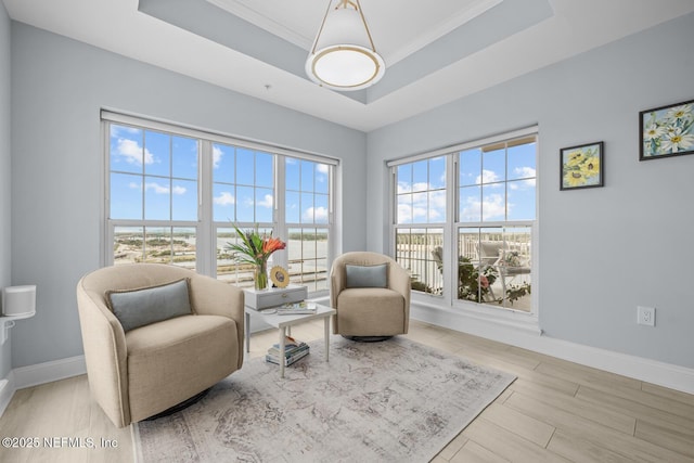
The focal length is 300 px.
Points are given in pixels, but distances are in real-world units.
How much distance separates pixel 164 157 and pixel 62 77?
87cm

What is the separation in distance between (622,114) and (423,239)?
7.23 ft

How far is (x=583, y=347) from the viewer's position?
2.54 meters

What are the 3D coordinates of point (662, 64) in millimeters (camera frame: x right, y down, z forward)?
(2283, -1210, 2207)

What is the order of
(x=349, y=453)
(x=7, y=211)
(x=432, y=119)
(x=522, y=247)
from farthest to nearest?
(x=432, y=119) > (x=522, y=247) > (x=7, y=211) > (x=349, y=453)

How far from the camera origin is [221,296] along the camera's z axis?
2219mm

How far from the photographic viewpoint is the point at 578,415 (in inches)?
72.4

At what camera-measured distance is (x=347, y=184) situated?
4.29 metres

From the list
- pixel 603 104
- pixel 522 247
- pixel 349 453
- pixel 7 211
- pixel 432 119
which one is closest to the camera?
pixel 349 453

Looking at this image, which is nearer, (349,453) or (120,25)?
(349,453)

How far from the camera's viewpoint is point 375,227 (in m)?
4.37

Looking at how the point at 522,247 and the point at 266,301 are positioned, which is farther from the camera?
the point at 522,247

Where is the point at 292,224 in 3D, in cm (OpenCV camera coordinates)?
(-69, -8, 383)

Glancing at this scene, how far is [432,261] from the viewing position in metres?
3.85

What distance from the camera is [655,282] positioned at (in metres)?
2.23

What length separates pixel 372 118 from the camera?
13.0ft

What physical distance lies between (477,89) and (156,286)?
3457 mm

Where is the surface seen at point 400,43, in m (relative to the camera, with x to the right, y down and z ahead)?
(0.53, -1.86, 3.03)

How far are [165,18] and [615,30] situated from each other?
131 inches

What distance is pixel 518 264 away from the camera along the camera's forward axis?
3082mm

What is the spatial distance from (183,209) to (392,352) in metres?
2.43

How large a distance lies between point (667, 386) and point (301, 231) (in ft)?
11.6

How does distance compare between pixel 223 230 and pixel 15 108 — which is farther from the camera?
pixel 223 230
